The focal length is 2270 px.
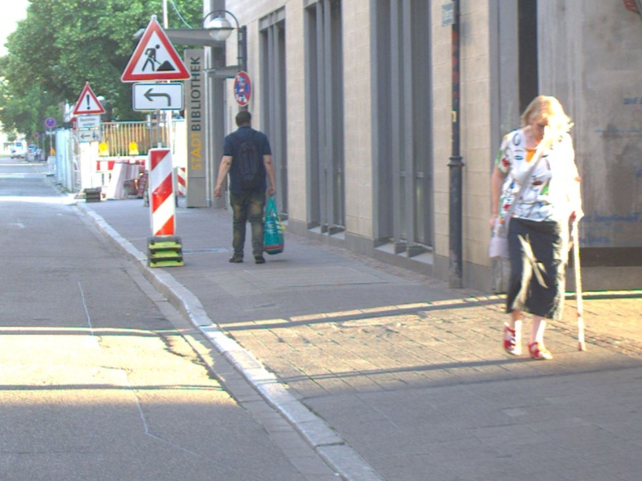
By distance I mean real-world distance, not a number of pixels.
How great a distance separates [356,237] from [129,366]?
13.5 meters

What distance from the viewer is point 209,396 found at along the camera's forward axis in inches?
549

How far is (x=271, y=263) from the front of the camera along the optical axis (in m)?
25.9

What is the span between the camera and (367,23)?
90.4ft

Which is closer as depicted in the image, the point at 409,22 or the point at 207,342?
the point at 207,342

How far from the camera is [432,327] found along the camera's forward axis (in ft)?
57.2

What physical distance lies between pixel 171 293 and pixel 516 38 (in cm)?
575

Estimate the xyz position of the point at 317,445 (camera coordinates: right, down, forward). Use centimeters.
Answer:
(-2, 105, 1174)

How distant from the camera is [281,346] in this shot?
56.5 feet

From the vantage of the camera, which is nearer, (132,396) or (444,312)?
(132,396)

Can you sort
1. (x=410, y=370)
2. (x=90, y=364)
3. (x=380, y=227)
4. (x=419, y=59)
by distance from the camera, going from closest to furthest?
(x=410, y=370) → (x=90, y=364) → (x=419, y=59) → (x=380, y=227)

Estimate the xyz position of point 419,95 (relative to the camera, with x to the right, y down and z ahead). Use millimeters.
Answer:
(1058, -1545, 24373)

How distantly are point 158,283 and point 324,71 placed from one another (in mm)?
7219

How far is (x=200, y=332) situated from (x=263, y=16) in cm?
2217

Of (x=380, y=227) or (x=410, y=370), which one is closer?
(x=410, y=370)

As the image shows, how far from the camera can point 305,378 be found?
14.7 metres

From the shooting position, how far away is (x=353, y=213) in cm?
2979

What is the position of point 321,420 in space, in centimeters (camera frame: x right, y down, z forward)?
(0, 98, 1248)

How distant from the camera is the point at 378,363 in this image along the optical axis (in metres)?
15.2

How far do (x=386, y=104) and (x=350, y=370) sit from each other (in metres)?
11.8

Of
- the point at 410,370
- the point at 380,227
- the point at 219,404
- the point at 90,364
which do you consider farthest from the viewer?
the point at 380,227

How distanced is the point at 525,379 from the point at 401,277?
914cm

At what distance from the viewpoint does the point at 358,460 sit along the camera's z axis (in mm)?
11145
